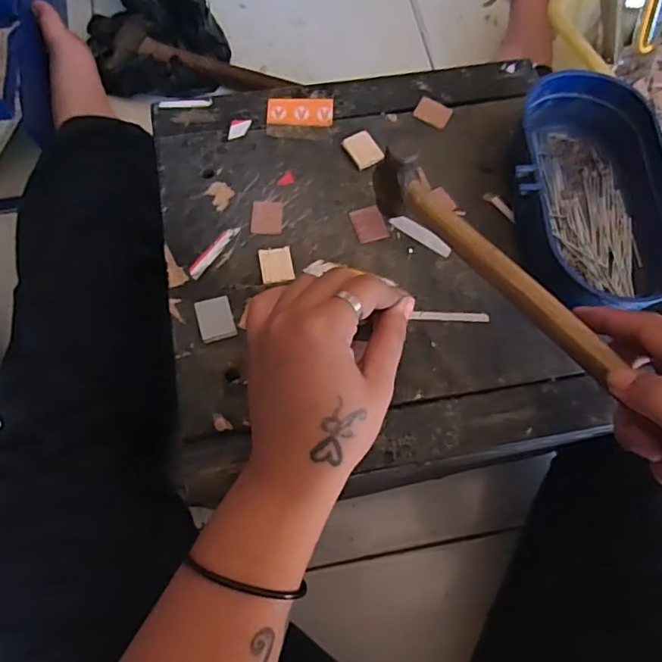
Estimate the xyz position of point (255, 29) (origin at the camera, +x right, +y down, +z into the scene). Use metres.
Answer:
(-0.094, -0.378, 0.693)

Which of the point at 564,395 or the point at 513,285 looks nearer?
the point at 513,285

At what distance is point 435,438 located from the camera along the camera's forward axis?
1.013 ft

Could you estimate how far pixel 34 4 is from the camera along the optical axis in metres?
0.551

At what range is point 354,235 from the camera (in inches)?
13.97

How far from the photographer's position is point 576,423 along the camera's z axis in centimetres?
31.7

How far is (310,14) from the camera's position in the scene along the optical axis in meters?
0.705

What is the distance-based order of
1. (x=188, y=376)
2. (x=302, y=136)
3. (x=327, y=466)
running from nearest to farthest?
(x=327, y=466) < (x=188, y=376) < (x=302, y=136)

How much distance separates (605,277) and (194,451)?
26.8 cm

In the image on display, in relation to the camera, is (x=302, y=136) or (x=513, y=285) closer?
(x=513, y=285)

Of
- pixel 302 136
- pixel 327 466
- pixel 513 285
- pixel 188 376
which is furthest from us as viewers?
pixel 302 136

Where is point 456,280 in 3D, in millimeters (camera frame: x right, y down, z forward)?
(78, -31, 346)

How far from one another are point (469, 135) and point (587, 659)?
1.175 feet

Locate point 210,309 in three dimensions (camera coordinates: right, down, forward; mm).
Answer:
(-71, -13, 326)

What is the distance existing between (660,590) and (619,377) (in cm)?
18.6

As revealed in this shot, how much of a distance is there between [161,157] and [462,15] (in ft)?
1.727

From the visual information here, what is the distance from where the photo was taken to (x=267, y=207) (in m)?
0.359

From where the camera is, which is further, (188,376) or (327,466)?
(188,376)

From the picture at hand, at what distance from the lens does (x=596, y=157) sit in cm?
37.6

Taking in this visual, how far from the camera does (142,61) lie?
0.629 m

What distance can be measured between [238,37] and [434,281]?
0.507 metres

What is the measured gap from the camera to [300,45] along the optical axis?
68.6 centimetres

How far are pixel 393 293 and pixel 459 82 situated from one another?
0.662ft
